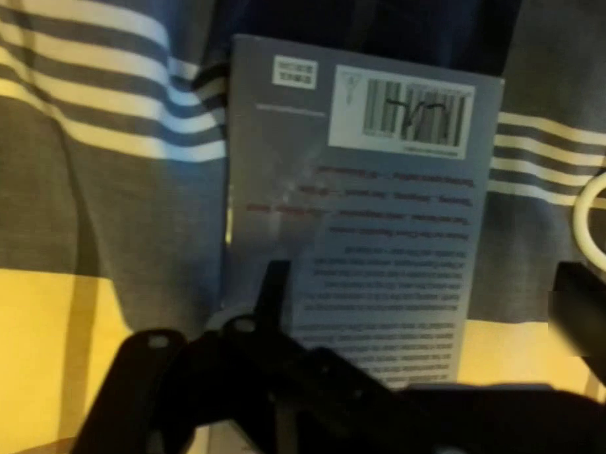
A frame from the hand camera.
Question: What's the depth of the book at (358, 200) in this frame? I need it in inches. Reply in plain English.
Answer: The estimated depth of the book at (358, 200) from the camera is 7.4 in.

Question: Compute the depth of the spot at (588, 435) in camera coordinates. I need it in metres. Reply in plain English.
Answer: From the viewpoint of this photo, the spot at (588, 435) is 0.075 m away.

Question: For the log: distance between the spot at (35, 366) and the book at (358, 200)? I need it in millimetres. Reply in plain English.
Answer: Measured in 3D, the distance from the spot at (35, 366) to the book at (358, 200) is 137 mm.

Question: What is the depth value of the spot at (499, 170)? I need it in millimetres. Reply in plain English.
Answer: The spot at (499, 170) sits 210 mm from the camera.

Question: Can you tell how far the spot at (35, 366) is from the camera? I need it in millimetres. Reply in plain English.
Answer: The estimated depth of the spot at (35, 366) from the camera is 188 mm.

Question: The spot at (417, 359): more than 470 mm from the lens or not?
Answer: no

